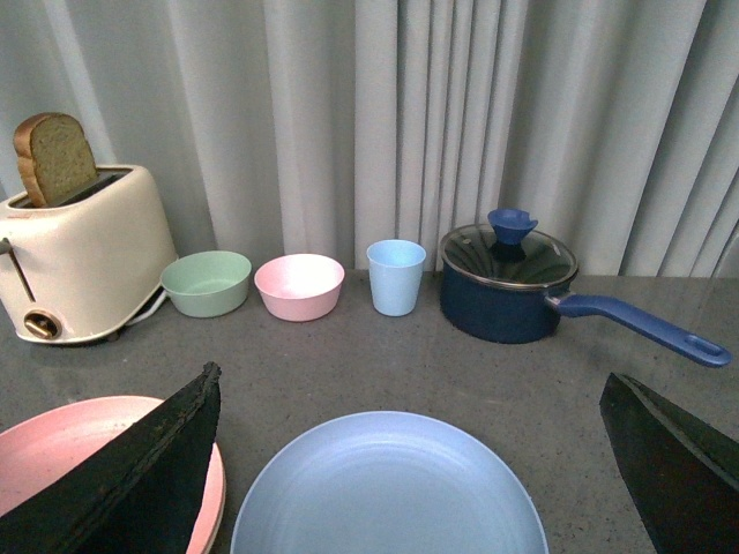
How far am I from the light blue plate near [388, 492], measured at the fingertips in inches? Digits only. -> 12.5
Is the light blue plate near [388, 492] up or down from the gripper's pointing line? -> down
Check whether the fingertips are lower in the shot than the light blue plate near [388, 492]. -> no
